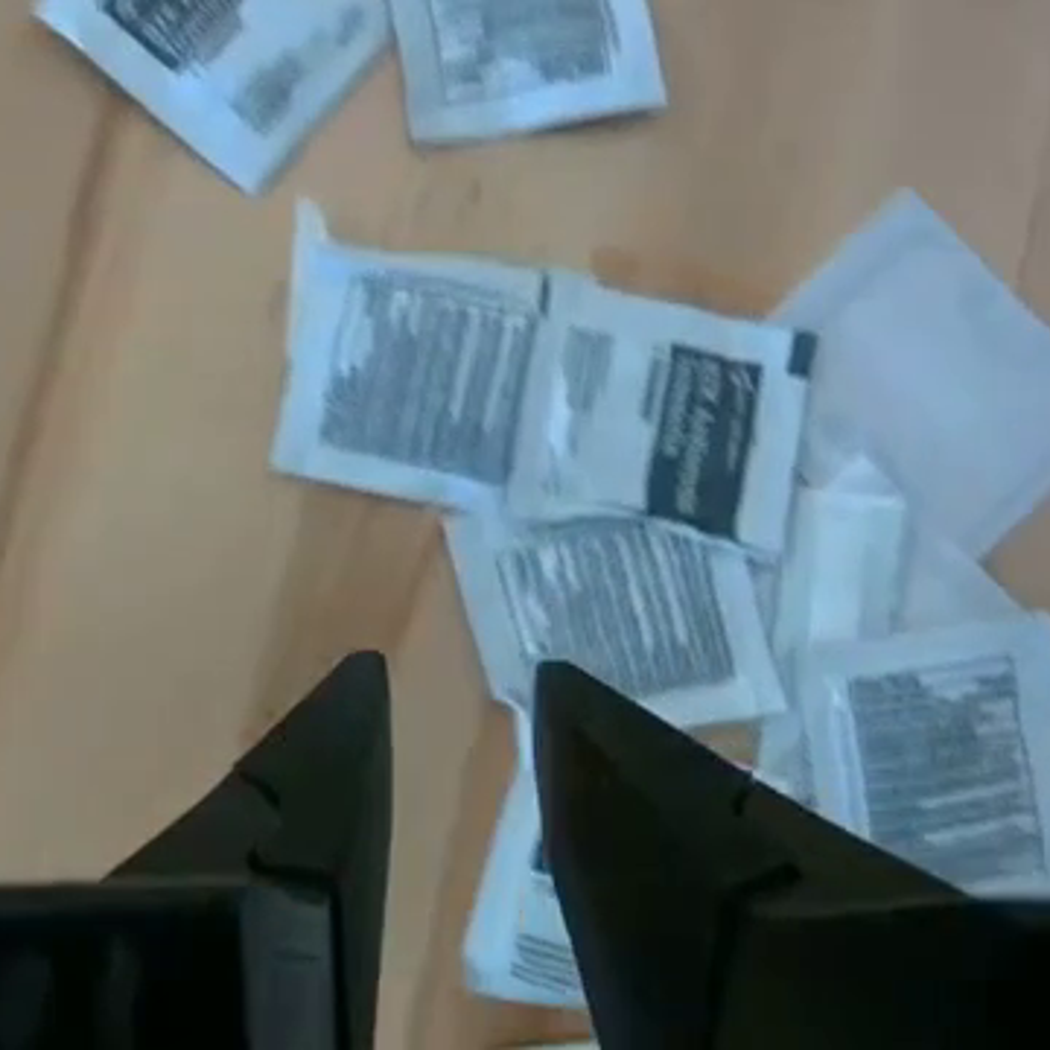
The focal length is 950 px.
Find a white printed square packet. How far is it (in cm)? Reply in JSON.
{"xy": [952, 380], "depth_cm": 19.1}
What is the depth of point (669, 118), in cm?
19.4
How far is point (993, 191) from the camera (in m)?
0.195
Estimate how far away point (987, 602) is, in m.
0.188
